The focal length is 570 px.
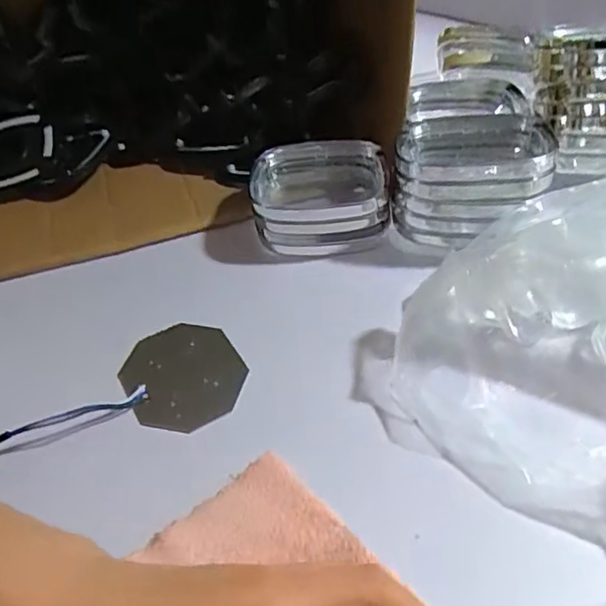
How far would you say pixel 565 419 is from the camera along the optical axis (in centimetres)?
35.0

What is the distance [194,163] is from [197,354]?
0.820ft

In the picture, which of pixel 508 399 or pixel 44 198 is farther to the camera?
pixel 44 198

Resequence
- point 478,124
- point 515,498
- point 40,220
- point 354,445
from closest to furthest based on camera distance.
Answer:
1. point 515,498
2. point 354,445
3. point 478,124
4. point 40,220

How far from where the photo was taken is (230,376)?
1.273 ft

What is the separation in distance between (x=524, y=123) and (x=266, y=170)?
218 millimetres

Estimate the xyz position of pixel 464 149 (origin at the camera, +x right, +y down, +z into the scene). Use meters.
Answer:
(0.139, -0.133, 0.493)

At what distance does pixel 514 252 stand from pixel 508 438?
11.5cm

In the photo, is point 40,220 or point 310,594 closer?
point 310,594

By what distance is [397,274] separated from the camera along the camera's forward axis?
0.465 metres

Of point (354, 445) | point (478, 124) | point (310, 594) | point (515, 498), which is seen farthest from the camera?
point (478, 124)

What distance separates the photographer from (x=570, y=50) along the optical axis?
482 millimetres

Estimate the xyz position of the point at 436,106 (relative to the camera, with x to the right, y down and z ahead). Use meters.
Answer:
(0.142, -0.210, 0.609)

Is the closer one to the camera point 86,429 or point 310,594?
point 310,594

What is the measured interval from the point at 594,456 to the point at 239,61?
1.533 ft

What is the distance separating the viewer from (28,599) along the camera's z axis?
226 millimetres

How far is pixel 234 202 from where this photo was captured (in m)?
0.541

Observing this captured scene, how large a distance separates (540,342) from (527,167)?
12.7 centimetres

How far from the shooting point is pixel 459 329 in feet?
1.324

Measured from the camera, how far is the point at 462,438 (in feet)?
1.114

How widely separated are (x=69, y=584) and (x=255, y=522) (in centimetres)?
10.7

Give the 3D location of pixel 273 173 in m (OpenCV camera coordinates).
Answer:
(-0.027, -0.118, 0.521)

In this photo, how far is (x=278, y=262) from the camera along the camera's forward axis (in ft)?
1.581
